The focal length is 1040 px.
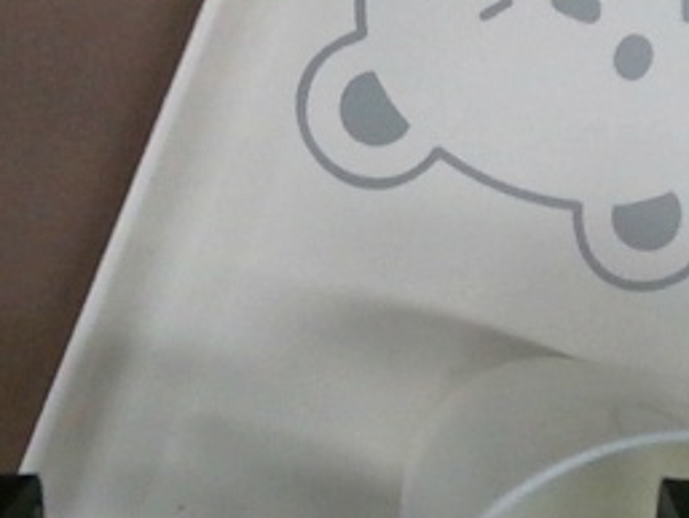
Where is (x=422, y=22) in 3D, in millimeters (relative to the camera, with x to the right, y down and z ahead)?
(16, -48, 208)

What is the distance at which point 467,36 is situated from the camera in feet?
0.687

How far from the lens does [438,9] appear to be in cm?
20.8

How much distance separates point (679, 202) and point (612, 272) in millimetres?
21

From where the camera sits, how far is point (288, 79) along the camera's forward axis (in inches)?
8.22

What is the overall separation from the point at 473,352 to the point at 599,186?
0.143 feet

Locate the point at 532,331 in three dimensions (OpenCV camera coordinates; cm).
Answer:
(4.0, 1.5, 21.9)

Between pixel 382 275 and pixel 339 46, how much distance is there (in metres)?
0.047

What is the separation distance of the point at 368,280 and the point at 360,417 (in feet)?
0.093

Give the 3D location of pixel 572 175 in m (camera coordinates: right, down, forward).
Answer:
(0.048, -0.018, 0.215)

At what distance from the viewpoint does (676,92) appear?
0.213m

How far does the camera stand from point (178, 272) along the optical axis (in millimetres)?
213

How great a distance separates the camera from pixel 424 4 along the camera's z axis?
20.8 centimetres

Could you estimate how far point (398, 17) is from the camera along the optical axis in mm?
208

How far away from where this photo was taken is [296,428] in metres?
0.219

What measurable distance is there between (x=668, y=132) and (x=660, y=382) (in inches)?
2.10

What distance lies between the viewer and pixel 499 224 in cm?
21.5

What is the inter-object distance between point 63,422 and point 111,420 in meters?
0.010
